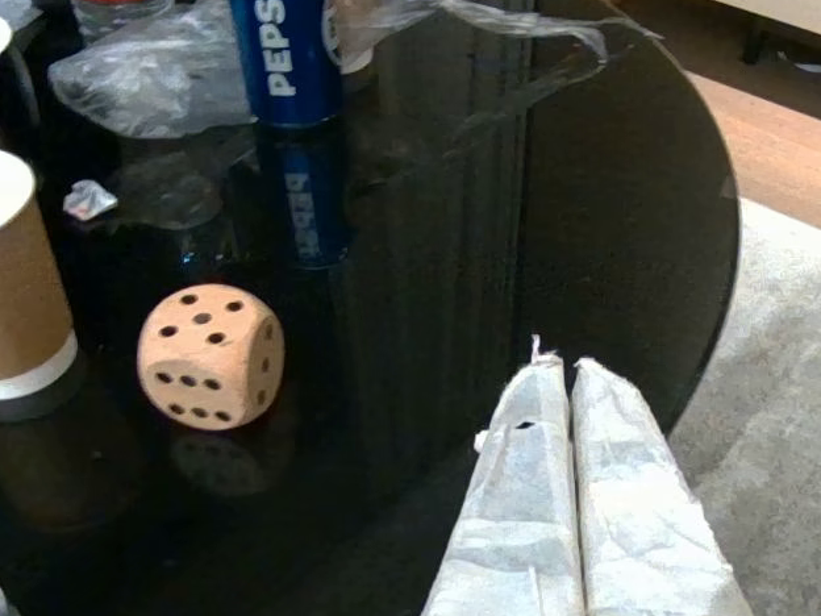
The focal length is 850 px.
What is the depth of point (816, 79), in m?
1.555
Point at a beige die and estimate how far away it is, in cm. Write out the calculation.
Location: (212, 338)
Opposite edges: (137, 357), (283, 357)
Size in pixels = 283 - 137 = 146 px
Physical size: about 6.4 cm
Depth = focal length * physical size / size in pixels = 850 * 6.4 / 146 = 37.3 cm
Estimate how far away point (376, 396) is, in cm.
41.1
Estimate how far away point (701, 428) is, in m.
0.979
